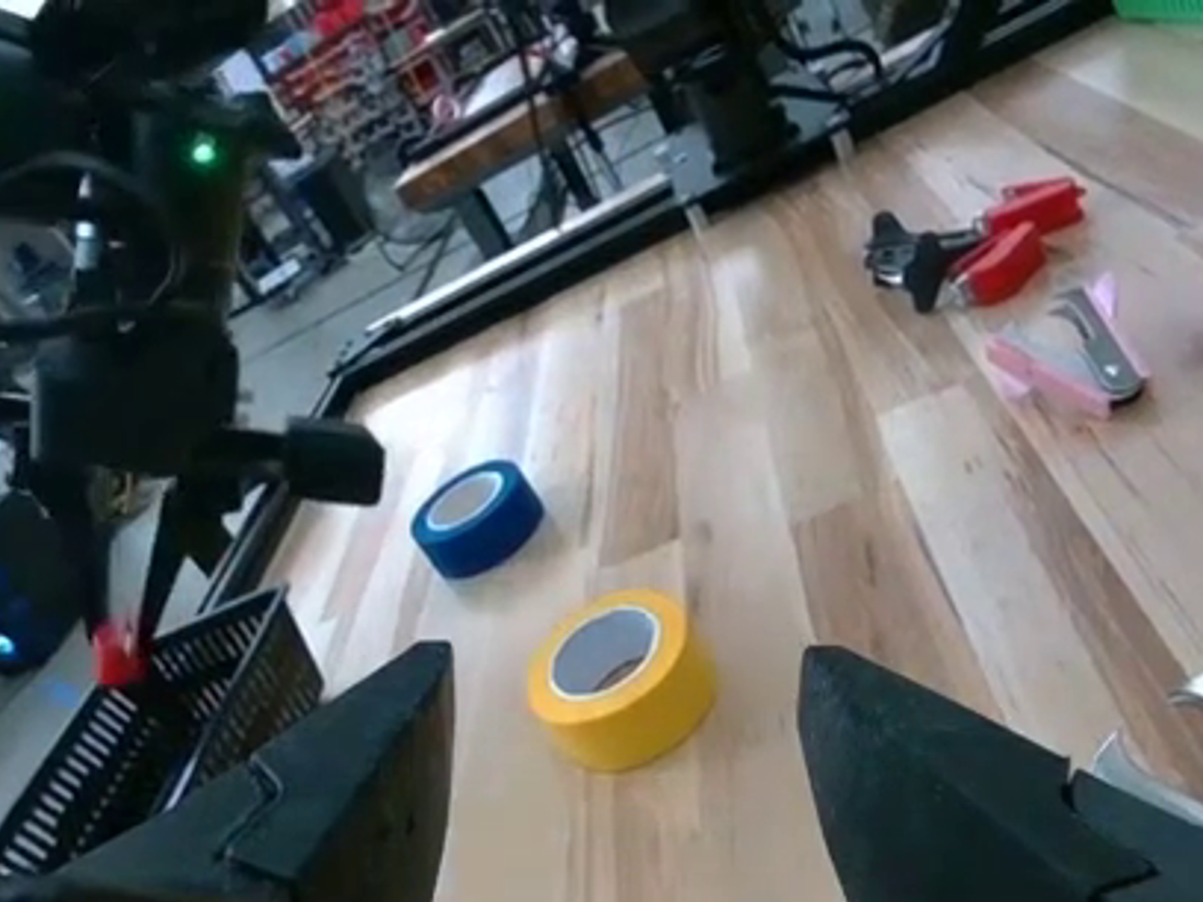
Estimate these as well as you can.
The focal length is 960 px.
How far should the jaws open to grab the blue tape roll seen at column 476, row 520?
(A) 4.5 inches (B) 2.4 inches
B
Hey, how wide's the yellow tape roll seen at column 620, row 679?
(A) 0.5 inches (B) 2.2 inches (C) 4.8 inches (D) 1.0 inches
B
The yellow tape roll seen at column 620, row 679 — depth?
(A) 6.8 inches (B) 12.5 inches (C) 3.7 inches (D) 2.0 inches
B
